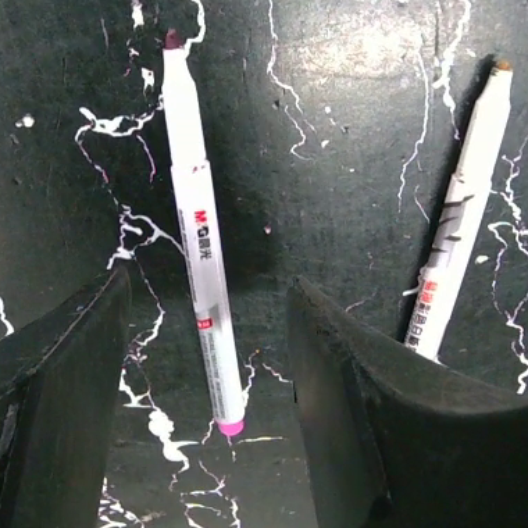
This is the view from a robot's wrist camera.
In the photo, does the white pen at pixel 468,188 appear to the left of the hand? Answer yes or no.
No

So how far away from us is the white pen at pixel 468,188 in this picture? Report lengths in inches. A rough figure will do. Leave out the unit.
6

